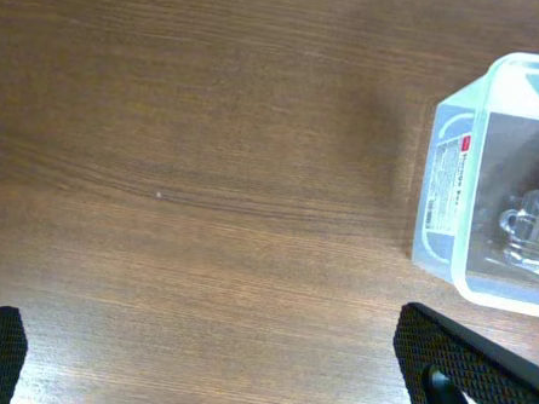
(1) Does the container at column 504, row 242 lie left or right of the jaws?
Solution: The answer is right.
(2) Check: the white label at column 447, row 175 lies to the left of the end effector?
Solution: no
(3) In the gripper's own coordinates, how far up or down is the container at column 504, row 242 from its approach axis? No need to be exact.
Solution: It's 14cm down.
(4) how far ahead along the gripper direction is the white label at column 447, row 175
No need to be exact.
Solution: The white label at column 447, row 175 is 22cm ahead.
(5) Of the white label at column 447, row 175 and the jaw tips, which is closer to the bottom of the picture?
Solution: The jaw tips are closer to the bottom edge than the white label at column 447, row 175.
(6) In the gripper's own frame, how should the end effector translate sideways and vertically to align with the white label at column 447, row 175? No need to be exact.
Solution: Move 19cm right and 6cm down.
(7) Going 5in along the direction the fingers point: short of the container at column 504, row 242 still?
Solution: yes
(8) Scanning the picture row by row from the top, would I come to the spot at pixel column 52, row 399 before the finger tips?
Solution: No.
